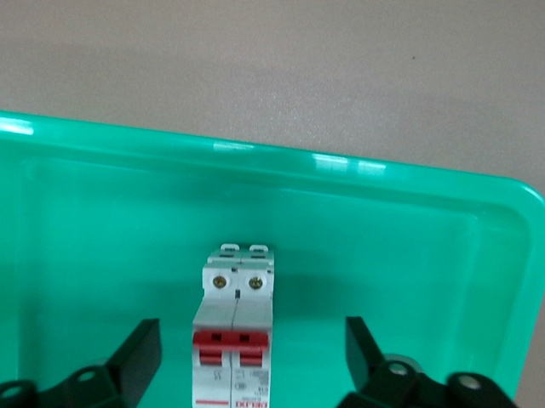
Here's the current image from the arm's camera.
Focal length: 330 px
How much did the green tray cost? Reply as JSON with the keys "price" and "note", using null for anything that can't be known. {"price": null, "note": "The photo doesn't show what the tray cost."}
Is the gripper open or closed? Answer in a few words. It is open.
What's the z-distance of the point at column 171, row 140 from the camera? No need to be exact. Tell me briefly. Approximately 6 inches.
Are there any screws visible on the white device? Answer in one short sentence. Yes, there are screws visible near its top.
